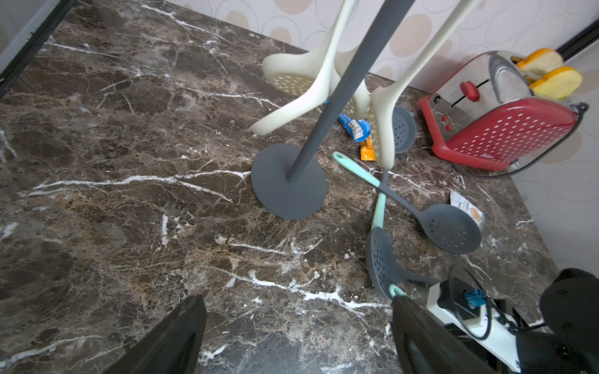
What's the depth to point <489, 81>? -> Approximately 442 millimetres.
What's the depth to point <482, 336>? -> Approximately 220 millimetres.
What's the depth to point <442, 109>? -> Approximately 527 millimetres.
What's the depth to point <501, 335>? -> Approximately 232 millimetres.
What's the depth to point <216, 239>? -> Approximately 294 millimetres.
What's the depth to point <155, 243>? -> Approximately 268 millimetres.
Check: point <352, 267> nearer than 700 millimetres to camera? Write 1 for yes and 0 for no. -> 1
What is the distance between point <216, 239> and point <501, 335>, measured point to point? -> Approximately 356 millimetres.
